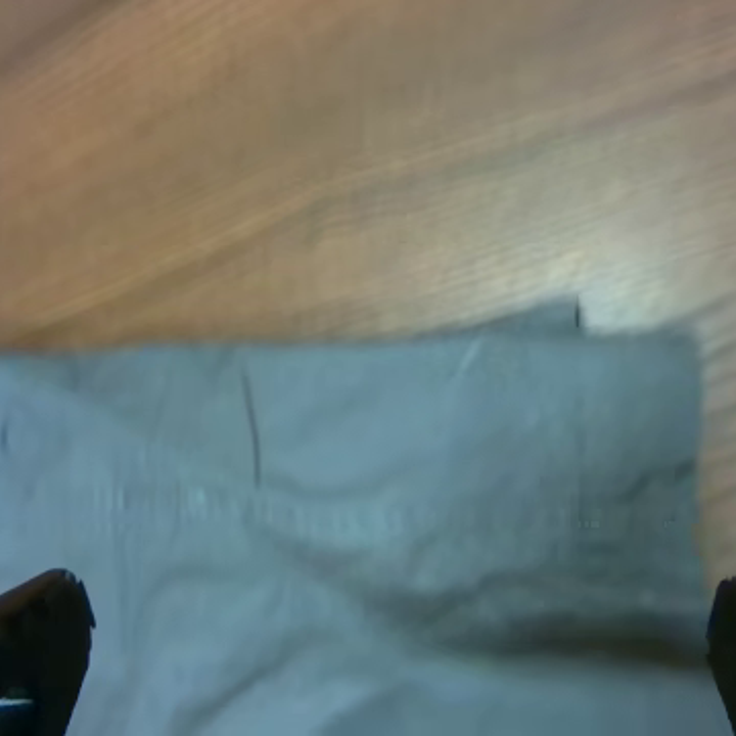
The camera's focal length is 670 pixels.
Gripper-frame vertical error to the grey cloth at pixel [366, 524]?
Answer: Down 4.5 inches.
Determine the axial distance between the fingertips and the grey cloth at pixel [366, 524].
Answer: 6.5 inches.
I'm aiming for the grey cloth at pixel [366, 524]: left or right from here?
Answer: Left.
